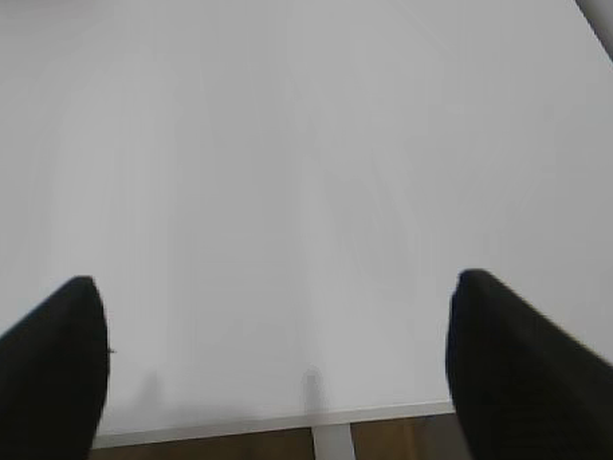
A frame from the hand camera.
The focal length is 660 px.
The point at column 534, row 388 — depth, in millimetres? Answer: 90 millimetres
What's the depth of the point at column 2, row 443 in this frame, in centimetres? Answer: 8.0 centimetres
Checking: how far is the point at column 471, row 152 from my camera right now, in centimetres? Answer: 34.1 centimetres
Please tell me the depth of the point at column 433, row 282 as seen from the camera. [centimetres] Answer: 29.9 centimetres
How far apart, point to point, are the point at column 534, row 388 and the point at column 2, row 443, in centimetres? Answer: 6.7 centimetres
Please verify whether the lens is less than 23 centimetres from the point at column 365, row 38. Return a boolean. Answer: false
